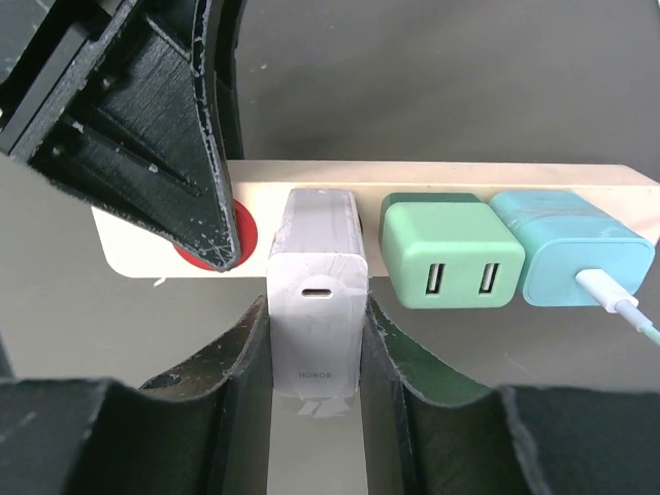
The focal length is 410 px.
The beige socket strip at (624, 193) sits 16.0 cm from the camera.
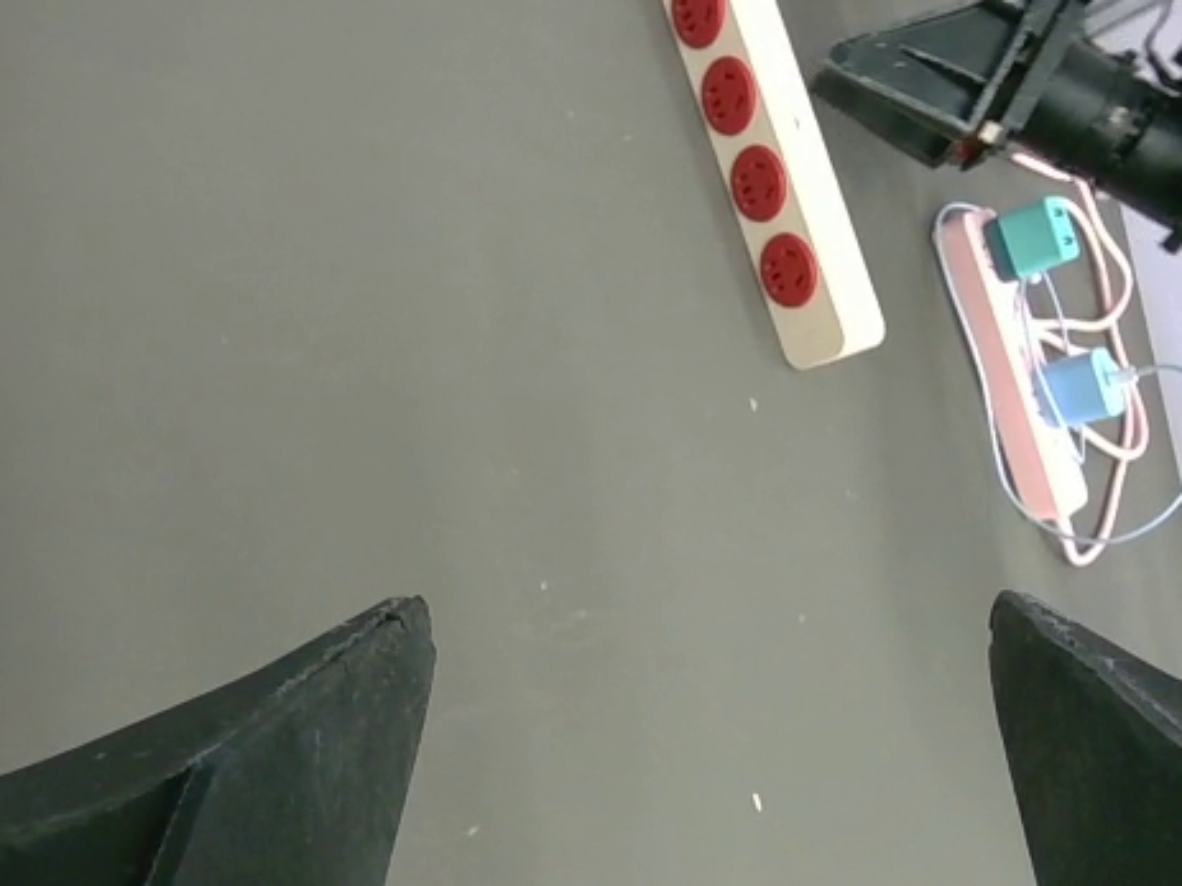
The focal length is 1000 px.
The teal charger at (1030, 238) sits 60.8 cm from the camera.
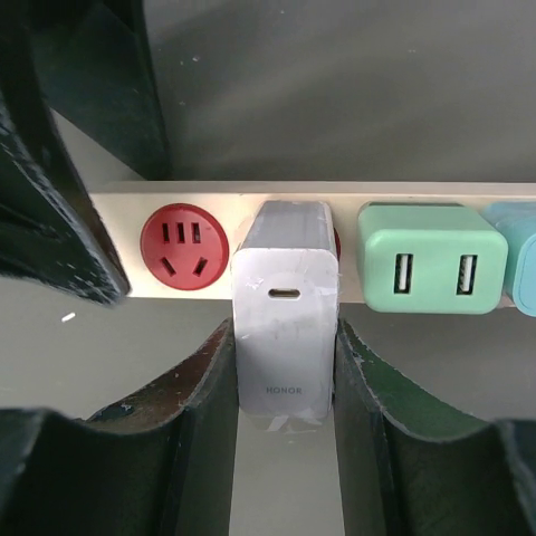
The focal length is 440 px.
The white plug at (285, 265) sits 11.6 cm from the camera.
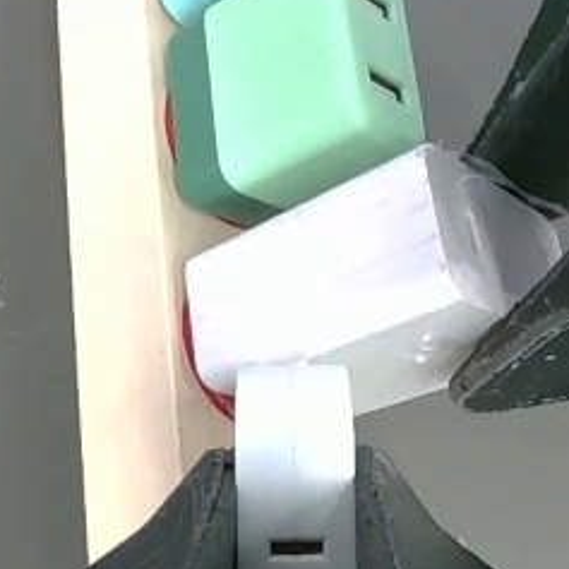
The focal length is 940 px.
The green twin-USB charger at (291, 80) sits 17.2 cm from the camera.
